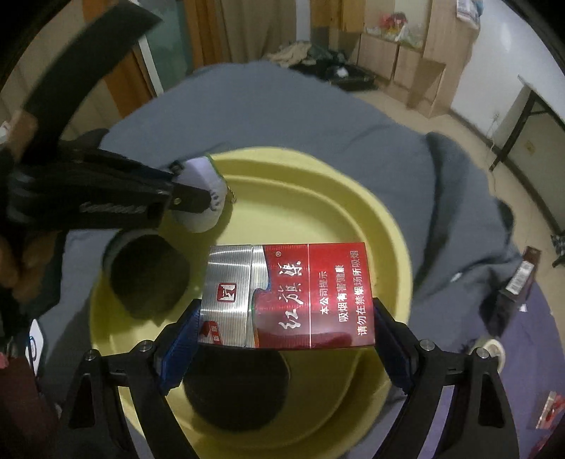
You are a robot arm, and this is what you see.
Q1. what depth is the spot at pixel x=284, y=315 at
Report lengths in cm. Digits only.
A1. 9.9

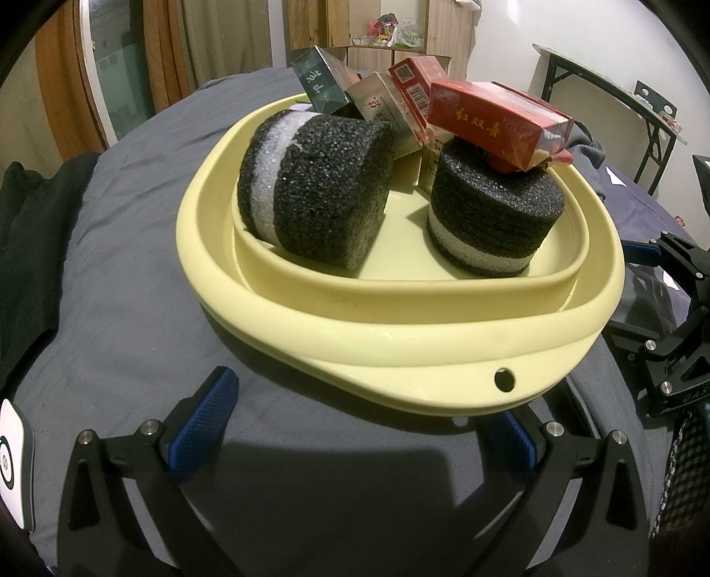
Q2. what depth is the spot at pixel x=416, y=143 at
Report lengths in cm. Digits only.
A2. 14.3

